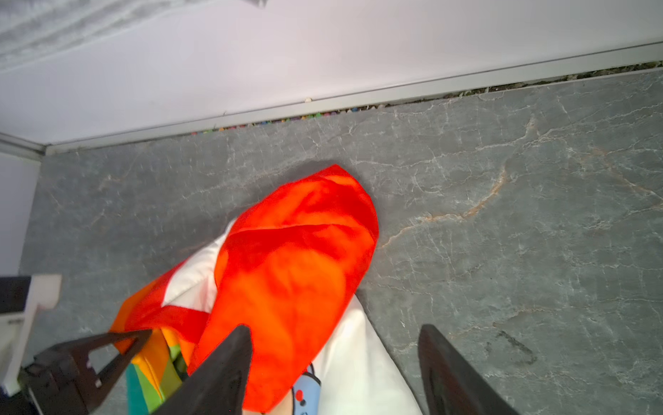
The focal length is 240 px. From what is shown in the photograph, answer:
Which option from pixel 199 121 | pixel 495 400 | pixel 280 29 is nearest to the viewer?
pixel 495 400

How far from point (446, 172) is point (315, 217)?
0.18 m

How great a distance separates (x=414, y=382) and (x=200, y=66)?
469 mm

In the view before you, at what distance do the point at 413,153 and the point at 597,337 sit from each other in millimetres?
268

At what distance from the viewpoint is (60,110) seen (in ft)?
1.40

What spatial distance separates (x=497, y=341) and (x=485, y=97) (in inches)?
11.03

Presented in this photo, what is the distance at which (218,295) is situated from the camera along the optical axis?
0.848 ft

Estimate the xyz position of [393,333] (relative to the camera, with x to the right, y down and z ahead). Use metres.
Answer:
(0.077, 0.146, 0.300)

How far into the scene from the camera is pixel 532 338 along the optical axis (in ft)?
0.86

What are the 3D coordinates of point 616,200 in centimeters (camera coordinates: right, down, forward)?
(31.5, -0.7, 26.2)

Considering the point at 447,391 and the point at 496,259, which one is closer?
the point at 447,391

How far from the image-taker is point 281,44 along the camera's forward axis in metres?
0.29

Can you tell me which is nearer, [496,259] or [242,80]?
[496,259]

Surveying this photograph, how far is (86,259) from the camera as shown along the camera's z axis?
17.75 inches

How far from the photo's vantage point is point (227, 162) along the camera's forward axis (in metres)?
0.40

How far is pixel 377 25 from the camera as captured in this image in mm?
266

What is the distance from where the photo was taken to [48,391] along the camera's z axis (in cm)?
21.1

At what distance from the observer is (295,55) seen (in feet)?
1.01

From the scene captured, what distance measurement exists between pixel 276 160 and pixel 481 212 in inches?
11.60

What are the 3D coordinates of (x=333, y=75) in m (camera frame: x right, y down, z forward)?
(0.003, -0.177, 0.339)

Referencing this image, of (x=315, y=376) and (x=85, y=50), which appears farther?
(x=85, y=50)

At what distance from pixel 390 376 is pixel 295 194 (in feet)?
0.76

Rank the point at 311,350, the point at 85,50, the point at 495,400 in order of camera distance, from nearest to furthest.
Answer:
the point at 495,400 → the point at 311,350 → the point at 85,50
